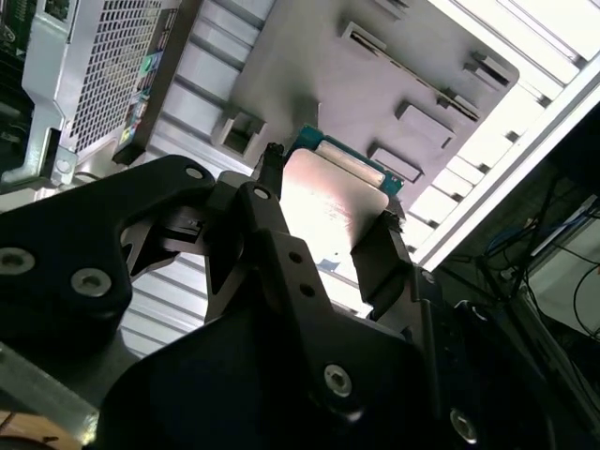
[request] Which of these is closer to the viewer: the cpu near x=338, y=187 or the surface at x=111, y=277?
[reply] surface at x=111, y=277
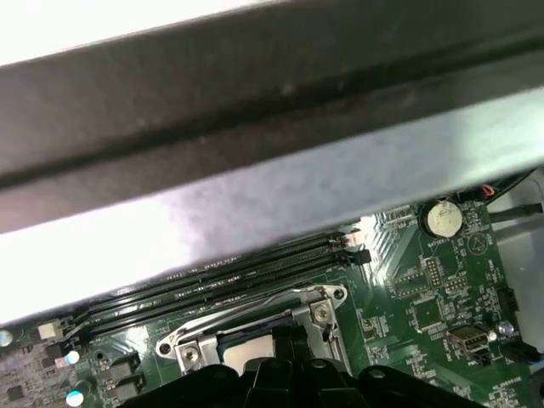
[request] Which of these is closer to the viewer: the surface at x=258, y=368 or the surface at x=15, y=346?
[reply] surface at x=258, y=368
